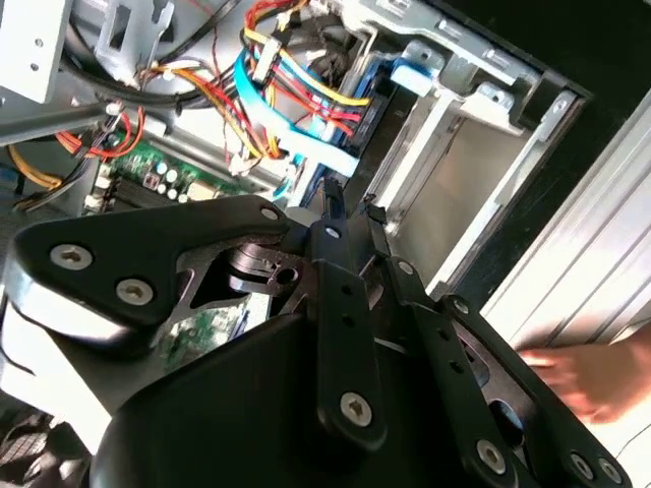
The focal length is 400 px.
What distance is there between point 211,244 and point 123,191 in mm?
284

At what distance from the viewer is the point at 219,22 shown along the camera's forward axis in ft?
0.982

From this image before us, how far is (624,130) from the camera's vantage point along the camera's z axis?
332 mm

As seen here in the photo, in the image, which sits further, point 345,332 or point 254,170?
point 254,170

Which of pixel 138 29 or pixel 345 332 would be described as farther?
pixel 138 29

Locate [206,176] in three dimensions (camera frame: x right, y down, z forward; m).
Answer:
(-0.098, -0.055, 0.337)

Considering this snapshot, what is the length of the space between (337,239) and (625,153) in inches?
13.45

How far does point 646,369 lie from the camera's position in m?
0.373

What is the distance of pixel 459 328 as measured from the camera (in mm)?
116

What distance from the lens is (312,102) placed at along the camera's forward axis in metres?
0.180

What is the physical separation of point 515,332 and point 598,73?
1.040 feet

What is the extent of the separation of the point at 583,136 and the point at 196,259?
160 mm

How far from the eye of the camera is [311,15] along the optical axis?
0.814 ft

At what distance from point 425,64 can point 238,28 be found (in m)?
0.191

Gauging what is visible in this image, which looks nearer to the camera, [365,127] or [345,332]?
[345,332]

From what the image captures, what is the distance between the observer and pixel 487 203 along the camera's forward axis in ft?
0.598

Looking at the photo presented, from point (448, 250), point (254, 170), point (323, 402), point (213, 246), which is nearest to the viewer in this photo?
point (323, 402)

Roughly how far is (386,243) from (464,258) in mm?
70

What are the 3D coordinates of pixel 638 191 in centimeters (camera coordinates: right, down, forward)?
(27.8, -4.5, 35.2)

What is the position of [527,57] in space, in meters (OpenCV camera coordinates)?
(0.078, -0.071, 0.153)

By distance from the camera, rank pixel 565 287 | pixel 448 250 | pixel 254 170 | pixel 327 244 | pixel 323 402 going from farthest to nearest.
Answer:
pixel 565 287
pixel 254 170
pixel 448 250
pixel 327 244
pixel 323 402

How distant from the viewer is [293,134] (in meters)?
0.169

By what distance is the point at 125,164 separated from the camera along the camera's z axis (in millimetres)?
330
